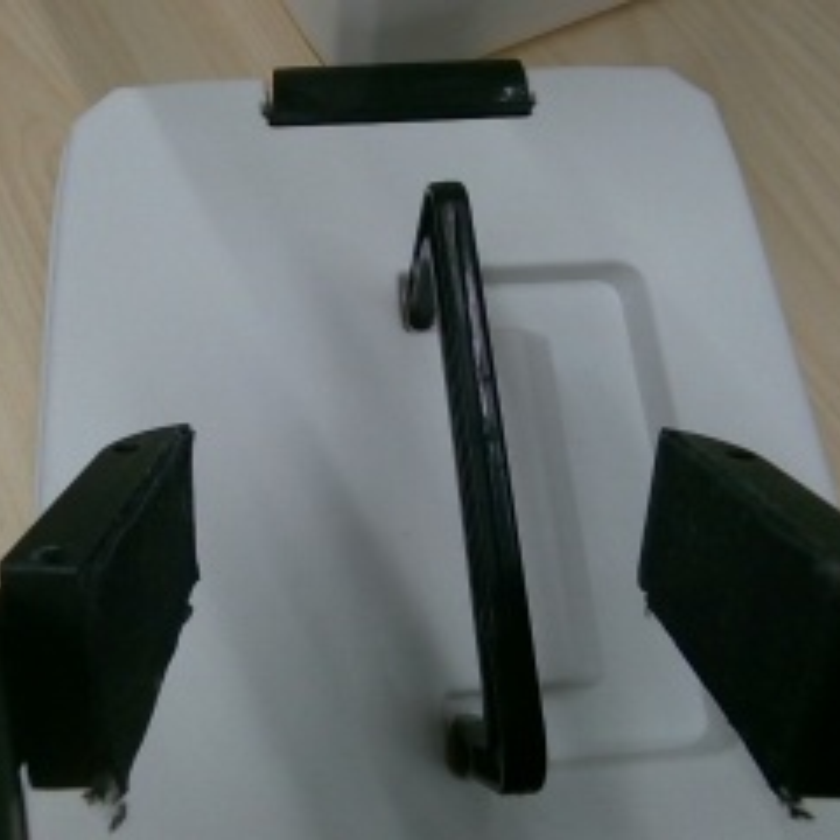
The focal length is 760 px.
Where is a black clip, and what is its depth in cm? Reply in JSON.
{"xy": [397, 89], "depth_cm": 19.8}
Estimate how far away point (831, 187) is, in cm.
23.1
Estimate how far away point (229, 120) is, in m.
0.194
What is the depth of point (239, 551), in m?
0.162
